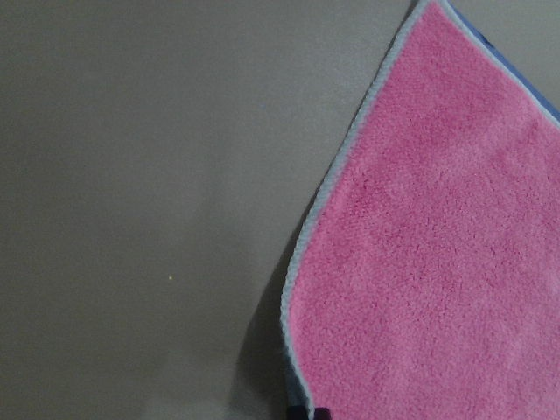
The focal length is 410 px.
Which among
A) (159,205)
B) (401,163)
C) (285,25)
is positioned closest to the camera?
(159,205)

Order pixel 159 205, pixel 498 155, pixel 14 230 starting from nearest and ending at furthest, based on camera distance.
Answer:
pixel 14 230 → pixel 159 205 → pixel 498 155

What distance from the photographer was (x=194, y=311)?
0.524ft

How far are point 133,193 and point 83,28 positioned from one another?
62 mm

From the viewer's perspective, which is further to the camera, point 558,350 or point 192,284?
point 558,350

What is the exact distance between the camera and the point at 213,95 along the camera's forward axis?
167 millimetres

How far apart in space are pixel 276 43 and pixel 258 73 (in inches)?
0.69

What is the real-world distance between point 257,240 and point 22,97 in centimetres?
9.9

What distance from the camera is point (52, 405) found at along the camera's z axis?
13.8 cm

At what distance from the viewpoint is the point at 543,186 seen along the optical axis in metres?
0.255

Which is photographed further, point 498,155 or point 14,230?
point 498,155

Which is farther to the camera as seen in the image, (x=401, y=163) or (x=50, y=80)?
(x=401, y=163)

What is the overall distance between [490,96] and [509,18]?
0.058 m

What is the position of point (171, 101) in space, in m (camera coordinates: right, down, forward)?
(-0.043, -0.043, 0.159)

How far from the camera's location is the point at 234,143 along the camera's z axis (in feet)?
0.557

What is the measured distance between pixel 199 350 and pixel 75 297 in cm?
5.0

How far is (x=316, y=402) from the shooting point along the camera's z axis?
0.175 meters

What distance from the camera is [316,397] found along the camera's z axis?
0.175 meters

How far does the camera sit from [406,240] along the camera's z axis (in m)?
0.202

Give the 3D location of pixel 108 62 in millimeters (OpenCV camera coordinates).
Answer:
(-63, -55, 150)

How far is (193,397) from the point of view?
0.158 meters

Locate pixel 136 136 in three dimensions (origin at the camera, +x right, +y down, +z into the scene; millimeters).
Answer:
(-54, -29, 153)

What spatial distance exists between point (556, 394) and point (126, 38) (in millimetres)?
305
